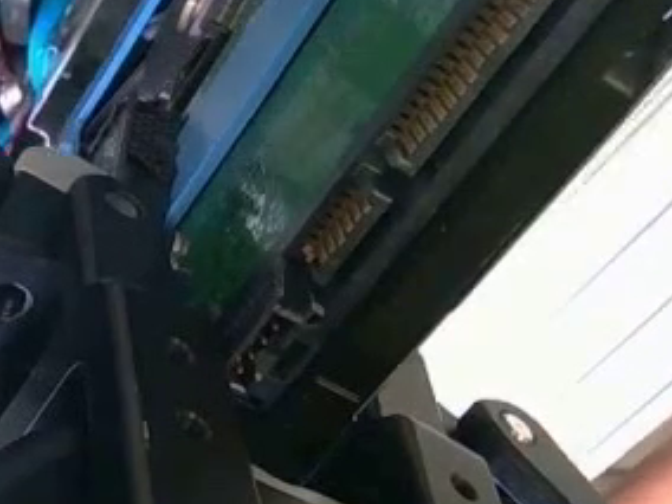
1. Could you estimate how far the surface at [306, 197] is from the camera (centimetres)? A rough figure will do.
11 centimetres or so.
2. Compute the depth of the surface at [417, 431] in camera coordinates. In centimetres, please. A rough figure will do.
I'd estimate 10 centimetres.
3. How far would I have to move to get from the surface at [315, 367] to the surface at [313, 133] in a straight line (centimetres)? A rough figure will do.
Approximately 3 centimetres.
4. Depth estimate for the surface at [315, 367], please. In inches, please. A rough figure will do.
I'd estimate 4 inches.
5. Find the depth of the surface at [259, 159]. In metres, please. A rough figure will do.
It's about 0.12 metres away.
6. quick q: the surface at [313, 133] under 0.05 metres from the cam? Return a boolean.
False
